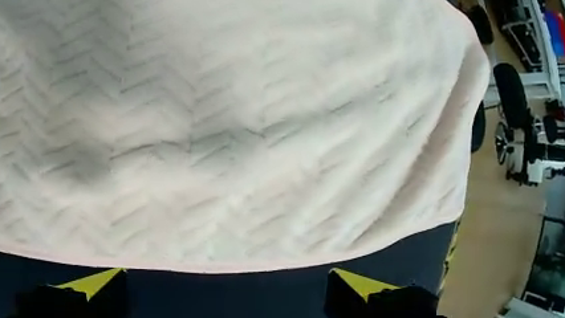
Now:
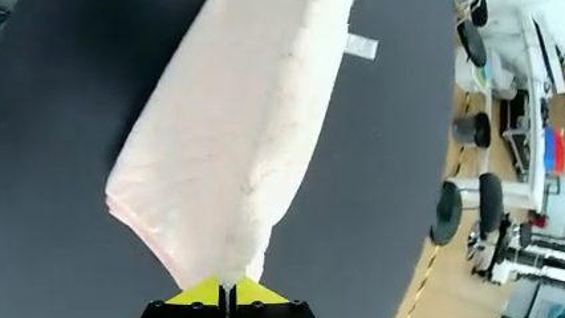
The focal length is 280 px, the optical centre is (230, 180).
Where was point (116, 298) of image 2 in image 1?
hidden
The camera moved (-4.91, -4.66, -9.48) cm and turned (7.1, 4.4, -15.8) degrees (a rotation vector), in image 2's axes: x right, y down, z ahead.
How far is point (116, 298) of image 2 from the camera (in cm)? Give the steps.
Same point in image 1: hidden, so can't triangulate
Depth by eye ≈ 25.7 cm
